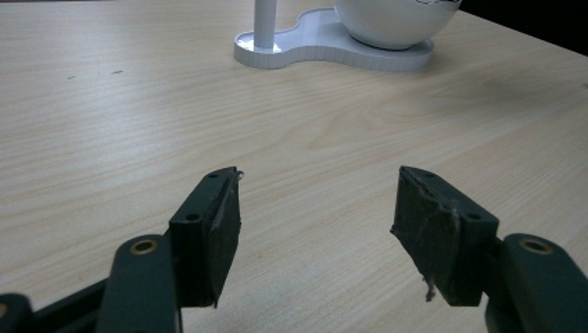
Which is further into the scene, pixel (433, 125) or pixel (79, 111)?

pixel (433, 125)

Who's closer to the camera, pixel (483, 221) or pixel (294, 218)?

pixel (483, 221)

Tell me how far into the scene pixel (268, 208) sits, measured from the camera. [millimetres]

164 millimetres

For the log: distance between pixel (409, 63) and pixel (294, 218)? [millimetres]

247 millimetres

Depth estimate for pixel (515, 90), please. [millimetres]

328 millimetres

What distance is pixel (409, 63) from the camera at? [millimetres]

323 millimetres

